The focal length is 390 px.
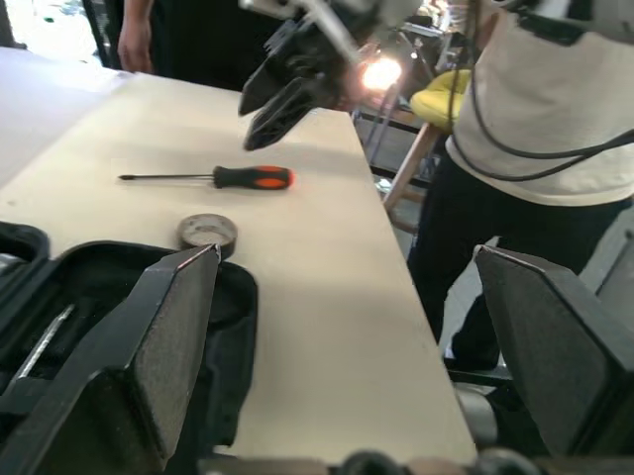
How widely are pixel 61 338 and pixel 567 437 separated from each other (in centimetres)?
24.6

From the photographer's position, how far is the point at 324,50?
289mm

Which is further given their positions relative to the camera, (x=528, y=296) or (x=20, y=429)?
(x=528, y=296)

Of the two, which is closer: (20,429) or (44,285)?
(20,429)

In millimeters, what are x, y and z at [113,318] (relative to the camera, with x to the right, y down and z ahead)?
(-35, 14, 66)

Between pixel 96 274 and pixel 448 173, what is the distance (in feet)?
2.050

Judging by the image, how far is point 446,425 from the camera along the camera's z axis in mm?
243

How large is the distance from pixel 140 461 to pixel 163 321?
0.077ft

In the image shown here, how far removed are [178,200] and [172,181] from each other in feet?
0.114

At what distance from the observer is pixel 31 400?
187 millimetres

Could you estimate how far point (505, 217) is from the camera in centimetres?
66.8

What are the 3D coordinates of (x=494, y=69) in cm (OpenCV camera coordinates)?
(25.9, -24.8, 56.6)

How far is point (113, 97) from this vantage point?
1.744 ft

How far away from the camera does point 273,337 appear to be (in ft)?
0.856

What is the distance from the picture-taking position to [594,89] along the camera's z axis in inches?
19.31

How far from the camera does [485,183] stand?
26.06 inches

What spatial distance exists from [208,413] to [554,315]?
18.1 cm

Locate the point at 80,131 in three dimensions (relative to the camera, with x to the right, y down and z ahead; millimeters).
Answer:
(-269, -122, 438)

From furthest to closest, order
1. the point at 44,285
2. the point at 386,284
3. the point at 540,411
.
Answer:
the point at 386,284, the point at 44,285, the point at 540,411

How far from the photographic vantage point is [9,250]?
10.45 inches

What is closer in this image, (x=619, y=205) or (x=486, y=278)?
(x=486, y=278)

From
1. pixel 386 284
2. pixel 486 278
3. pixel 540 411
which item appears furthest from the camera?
pixel 386 284

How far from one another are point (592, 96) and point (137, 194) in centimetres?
55.8
